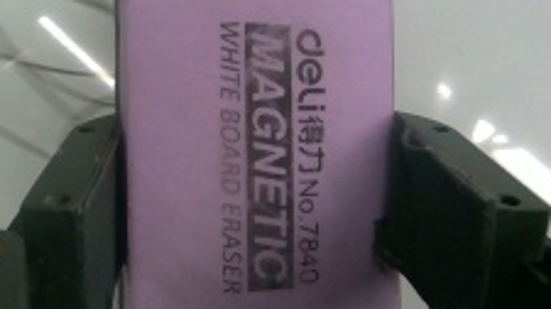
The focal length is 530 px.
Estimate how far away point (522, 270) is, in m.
0.07
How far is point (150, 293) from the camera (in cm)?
8.7
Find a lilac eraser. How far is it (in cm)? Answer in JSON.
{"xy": [255, 62], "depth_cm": 8.6}
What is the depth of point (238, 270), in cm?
8.8
